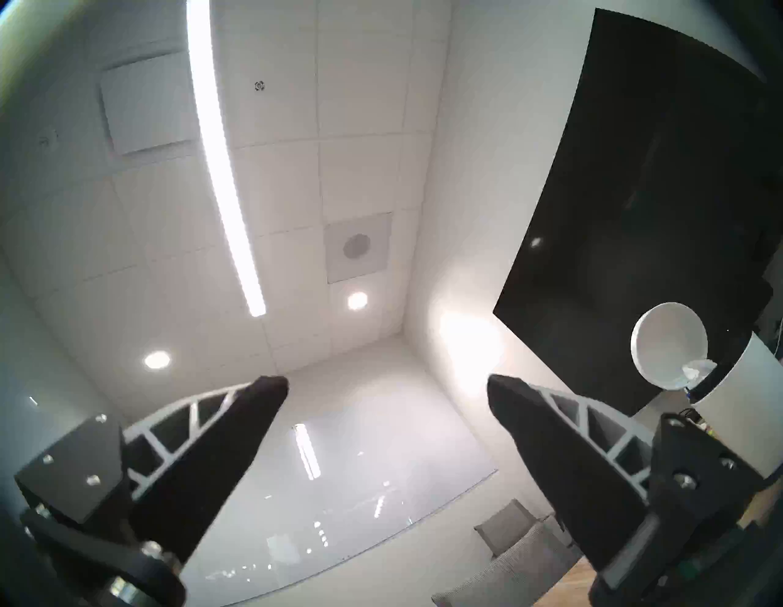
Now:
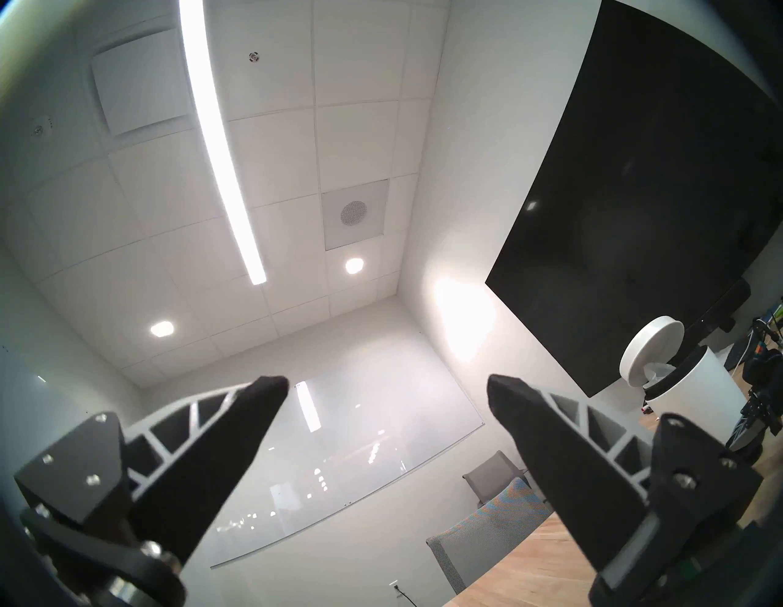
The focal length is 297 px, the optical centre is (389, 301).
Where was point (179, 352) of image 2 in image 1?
[174, 386]
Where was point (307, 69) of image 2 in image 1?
[311, 101]
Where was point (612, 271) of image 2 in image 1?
[628, 288]
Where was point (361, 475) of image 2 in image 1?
[361, 527]
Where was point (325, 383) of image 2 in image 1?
[326, 427]
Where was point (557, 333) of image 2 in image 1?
[574, 362]
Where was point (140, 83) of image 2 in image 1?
[147, 104]
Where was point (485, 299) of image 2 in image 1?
[493, 330]
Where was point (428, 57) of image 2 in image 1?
[428, 92]
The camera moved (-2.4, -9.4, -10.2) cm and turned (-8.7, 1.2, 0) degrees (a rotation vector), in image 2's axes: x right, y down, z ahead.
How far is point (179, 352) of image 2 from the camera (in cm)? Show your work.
Match in image 1: (174, 386)
Lens distortion: too large to triangulate
Estimated depth ≈ 263.7 cm
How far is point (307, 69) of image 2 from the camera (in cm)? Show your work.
Match in image 1: (311, 101)
Lens distortion: too large to triangulate
Estimated depth ≈ 153.0 cm
